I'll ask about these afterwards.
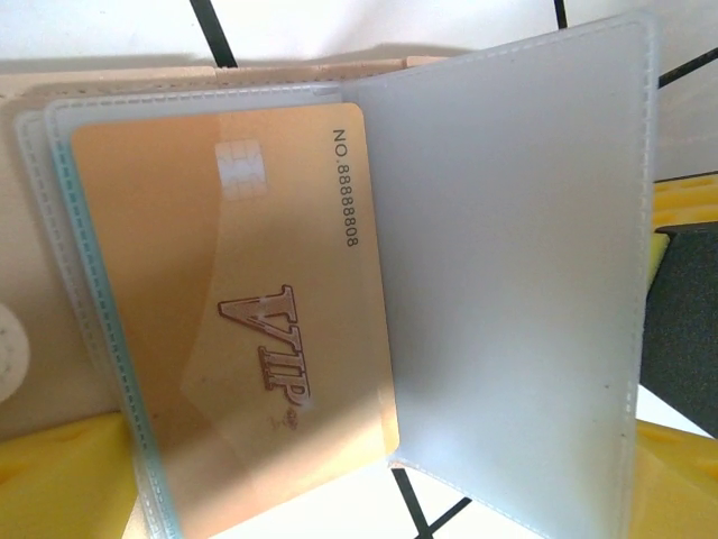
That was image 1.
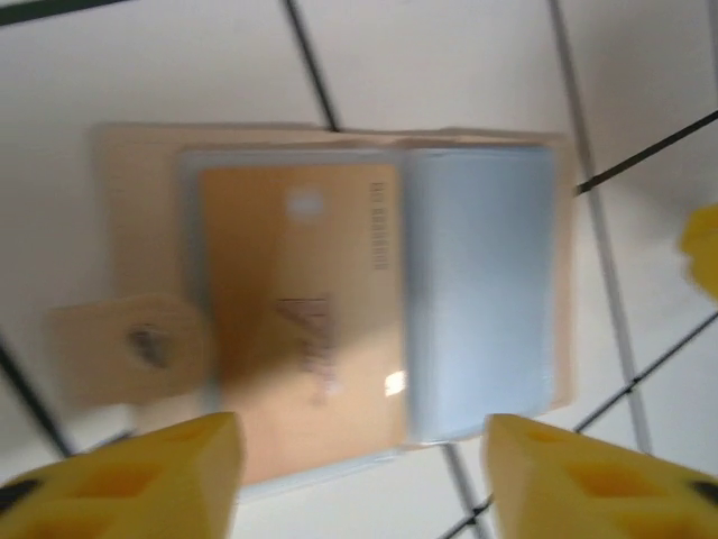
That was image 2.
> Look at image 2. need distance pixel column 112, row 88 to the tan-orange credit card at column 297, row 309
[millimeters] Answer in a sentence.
A string stretched from pixel column 112, row 88 to the tan-orange credit card at column 297, row 309 would measure 71 mm.
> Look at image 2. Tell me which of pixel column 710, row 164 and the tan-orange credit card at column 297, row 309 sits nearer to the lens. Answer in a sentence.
Looking at pixel column 710, row 164 and the tan-orange credit card at column 297, row 309, what sits nearer the lens is the tan-orange credit card at column 297, row 309.
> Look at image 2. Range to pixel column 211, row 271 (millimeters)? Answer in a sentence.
Along the camera's viewing axis, pixel column 211, row 271 is 114 mm out.
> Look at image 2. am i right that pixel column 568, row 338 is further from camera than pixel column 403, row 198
Yes.
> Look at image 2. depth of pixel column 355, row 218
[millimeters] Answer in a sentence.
The distance from the camera to pixel column 355, row 218 is 128 mm.
